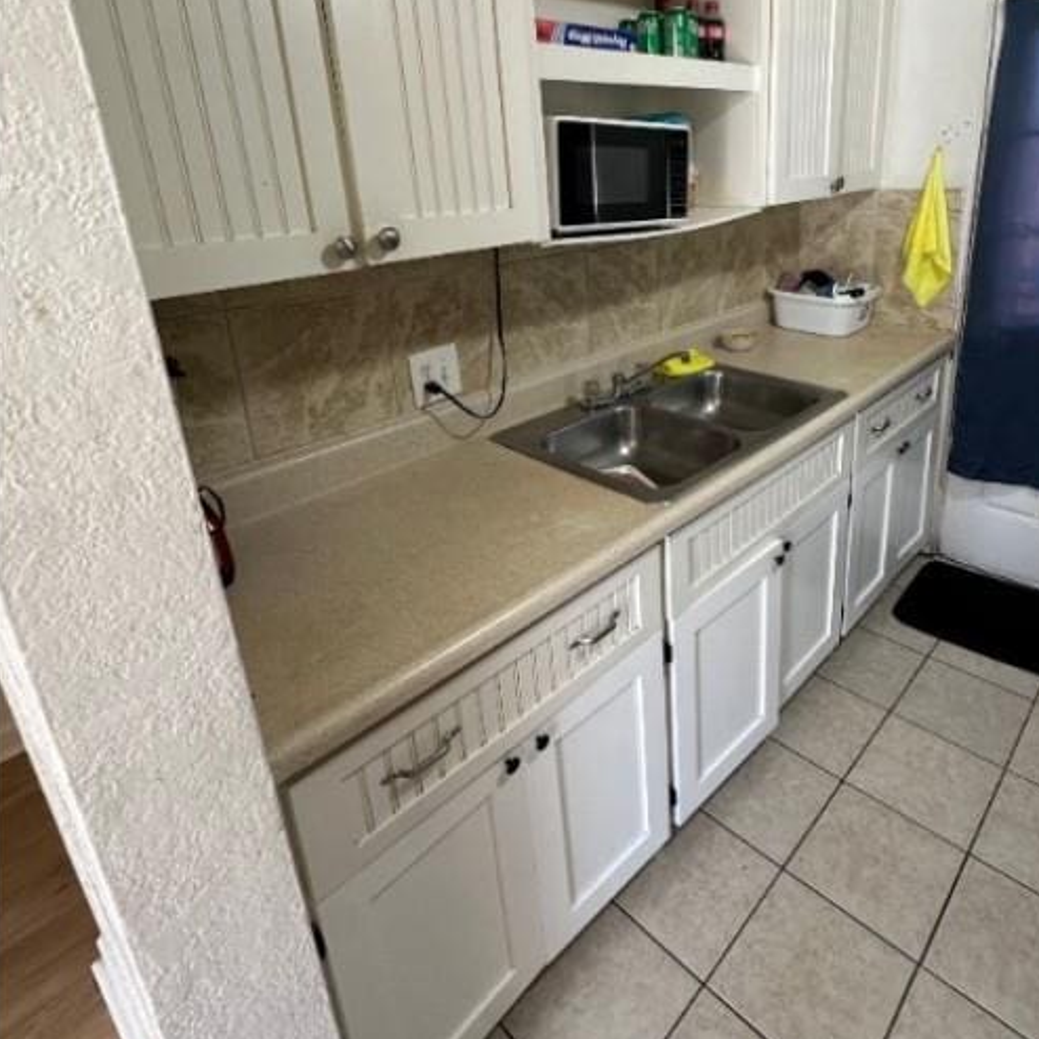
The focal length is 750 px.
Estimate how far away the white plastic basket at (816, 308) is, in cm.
235.7
